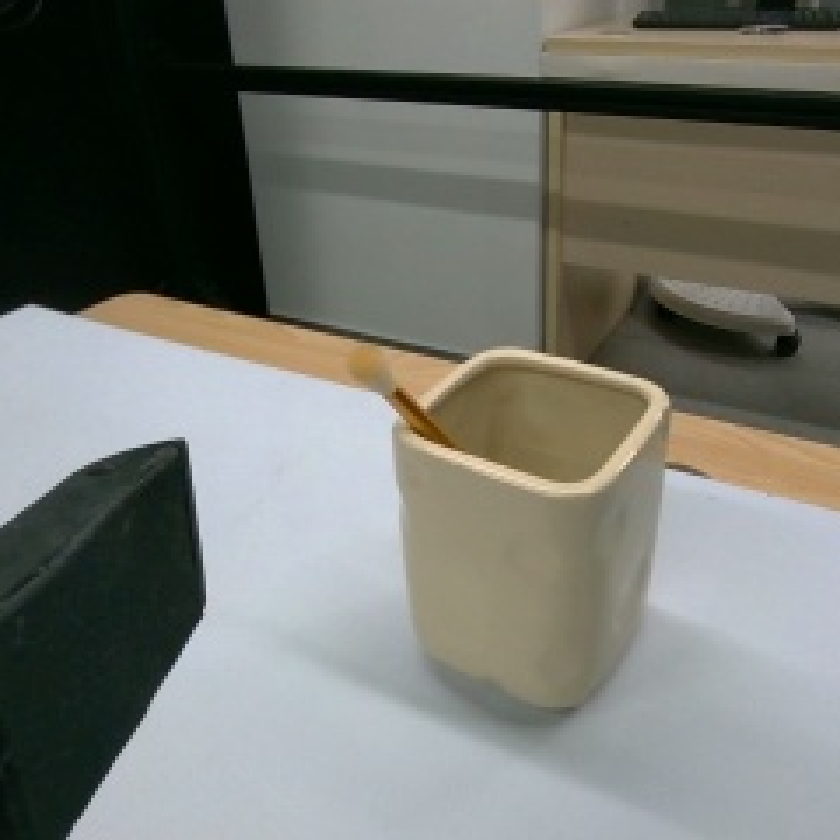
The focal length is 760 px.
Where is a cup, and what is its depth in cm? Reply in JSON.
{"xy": [530, 505], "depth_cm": 23.1}
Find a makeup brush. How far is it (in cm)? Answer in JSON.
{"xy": [369, 372], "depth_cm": 24.0}
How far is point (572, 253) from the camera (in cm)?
154.5
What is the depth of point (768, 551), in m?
0.360
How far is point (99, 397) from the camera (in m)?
0.506
